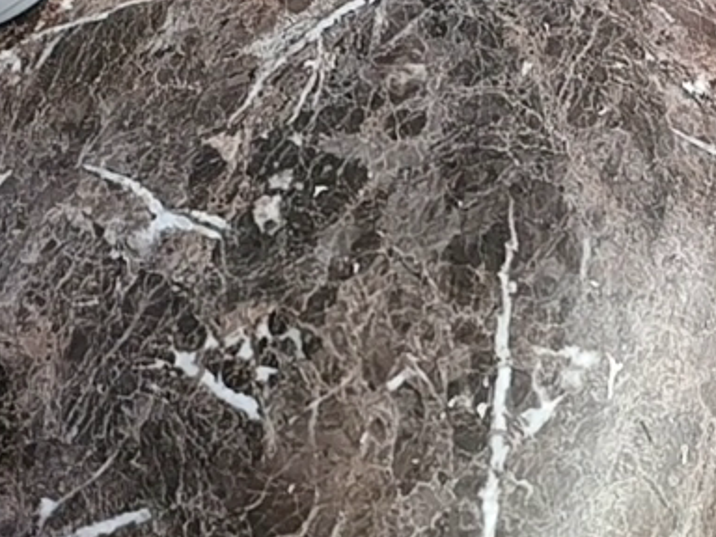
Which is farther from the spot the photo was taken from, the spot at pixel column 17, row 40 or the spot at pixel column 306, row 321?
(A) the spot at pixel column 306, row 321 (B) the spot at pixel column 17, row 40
B
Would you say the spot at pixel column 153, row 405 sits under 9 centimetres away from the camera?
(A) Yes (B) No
B
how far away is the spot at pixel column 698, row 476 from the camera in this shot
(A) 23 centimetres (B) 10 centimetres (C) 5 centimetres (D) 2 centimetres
A
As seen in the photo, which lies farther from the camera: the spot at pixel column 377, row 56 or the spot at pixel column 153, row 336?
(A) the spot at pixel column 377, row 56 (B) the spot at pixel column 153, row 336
A
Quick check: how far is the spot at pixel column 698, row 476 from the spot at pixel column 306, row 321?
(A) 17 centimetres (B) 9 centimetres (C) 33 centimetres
A
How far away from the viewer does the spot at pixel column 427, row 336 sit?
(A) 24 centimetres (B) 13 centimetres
A
